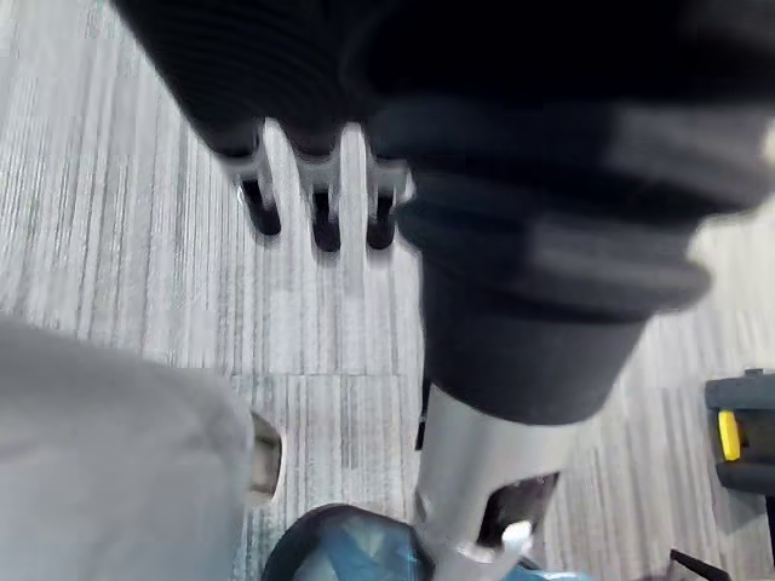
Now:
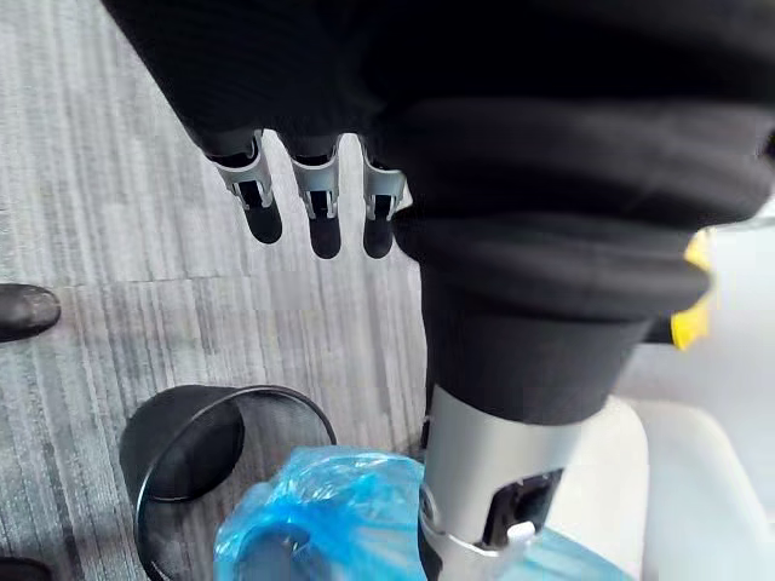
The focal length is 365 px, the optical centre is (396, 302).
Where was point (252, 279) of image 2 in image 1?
[400, 378]
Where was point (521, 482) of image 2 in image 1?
on the gripper
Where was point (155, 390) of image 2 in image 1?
[285, 507]
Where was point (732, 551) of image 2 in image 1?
out of view
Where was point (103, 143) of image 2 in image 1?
[282, 232]
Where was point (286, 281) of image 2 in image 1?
hidden
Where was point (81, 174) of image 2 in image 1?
[258, 260]
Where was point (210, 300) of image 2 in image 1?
[355, 402]
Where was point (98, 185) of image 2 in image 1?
[271, 271]
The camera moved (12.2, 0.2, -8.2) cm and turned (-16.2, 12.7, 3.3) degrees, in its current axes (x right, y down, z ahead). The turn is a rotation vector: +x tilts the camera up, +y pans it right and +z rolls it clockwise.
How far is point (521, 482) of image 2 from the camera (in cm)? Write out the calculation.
Same point in image 1: it moves with the camera, so can't triangulate
Depth: about 6.2 cm
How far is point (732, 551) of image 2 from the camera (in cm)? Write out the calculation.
Same point in image 1: out of view, so can't triangulate
Depth: about 71.6 cm
